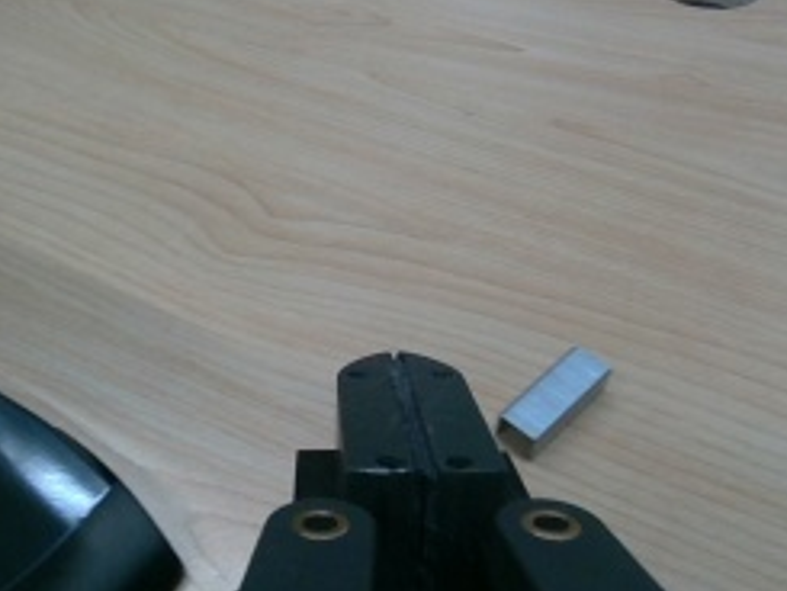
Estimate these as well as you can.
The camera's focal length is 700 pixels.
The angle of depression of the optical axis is 45 degrees.
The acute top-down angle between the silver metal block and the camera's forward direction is 45 degrees.
